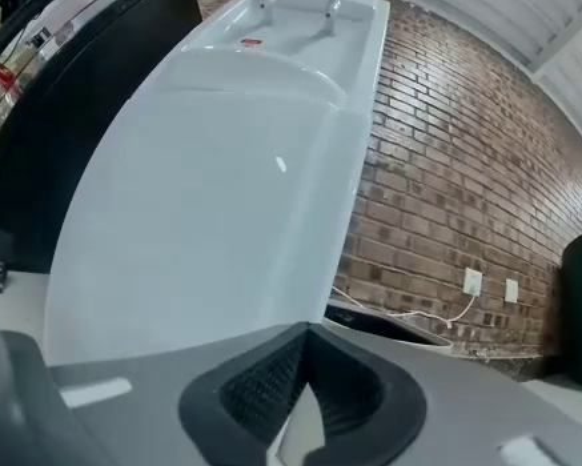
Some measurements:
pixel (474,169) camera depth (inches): 23.5
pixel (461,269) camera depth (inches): 21.0
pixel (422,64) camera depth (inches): 27.4
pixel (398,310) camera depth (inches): 20.3
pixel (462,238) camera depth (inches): 21.7
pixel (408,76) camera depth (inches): 26.5
